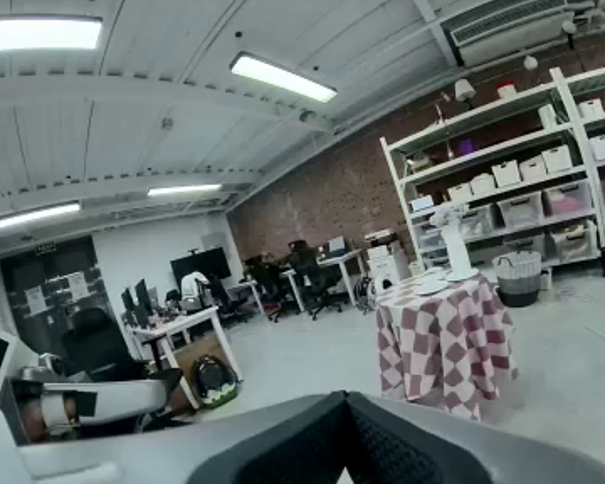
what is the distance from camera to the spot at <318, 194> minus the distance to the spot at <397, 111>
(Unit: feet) 3.7 feet.
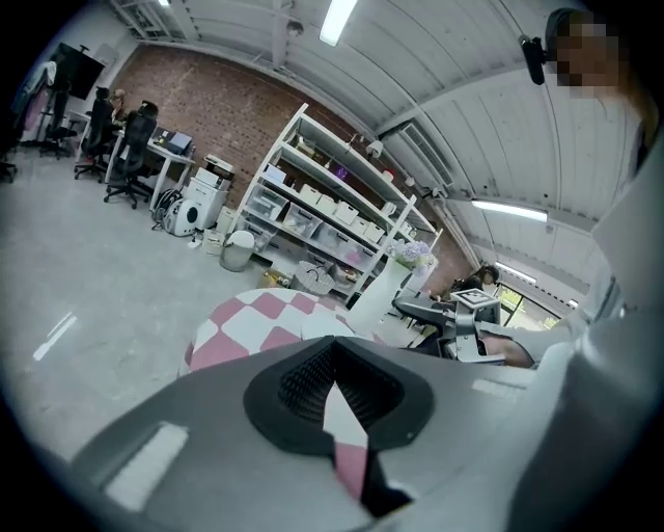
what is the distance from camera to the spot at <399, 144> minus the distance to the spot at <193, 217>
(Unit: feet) 2.1 feet.
